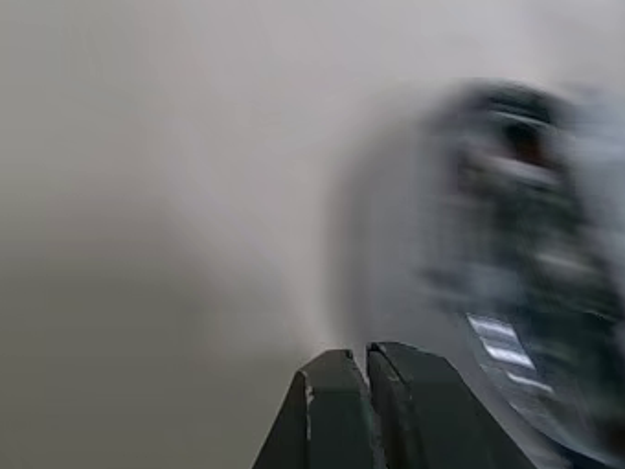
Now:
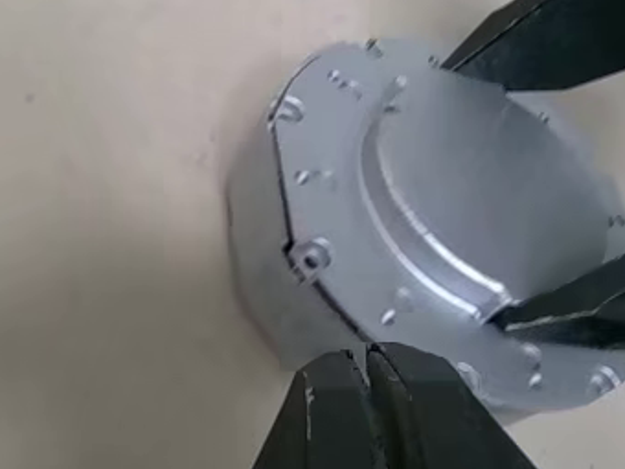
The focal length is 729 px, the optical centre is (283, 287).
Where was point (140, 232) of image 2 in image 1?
[249, 205]
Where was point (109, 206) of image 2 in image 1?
[227, 168]
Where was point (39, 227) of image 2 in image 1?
[156, 158]
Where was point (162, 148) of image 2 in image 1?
[291, 134]
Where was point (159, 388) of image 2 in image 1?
[223, 369]
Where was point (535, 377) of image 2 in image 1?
moved
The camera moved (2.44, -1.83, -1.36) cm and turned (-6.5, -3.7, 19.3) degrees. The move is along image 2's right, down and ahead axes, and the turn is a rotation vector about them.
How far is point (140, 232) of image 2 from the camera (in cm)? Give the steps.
In image 1: (249, 205)
Lens distortion: small
With the camera's turn undone = (249, 205) rotated by (6.5, 3.7, -19.3) degrees = (256, 130)
Parallax in x = 256 - 140 = 116 px
Pixels from centre = 256 - 283 = -27 px
Depth = (focal length · move right - pixels from centre · move ahead) / parallax = (729 · 2.44 - (-27) · (-1.36)) / 116 = (1778.76 - 36.72) / 116 = 1742.04 / 116 = 15.0 cm
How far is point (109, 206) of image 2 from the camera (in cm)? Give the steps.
In image 1: (227, 168)
Lens distortion: small
With the camera's turn undone = (227, 168) rotated by (6.5, 3.7, -19.3) degrees = (222, 102)
Parallax in x = 222 - 109 = 113 px
Pixels from centre = 222 - 283 = -61 px
Depth = (focal length · move right - pixels from centre · move ahead) / parallax = (729 · 2.44 - (-61) · (-1.36)) / 113 = (1778.76 - 82.96) / 113 = 1695.8 / 113 = 15.0 cm
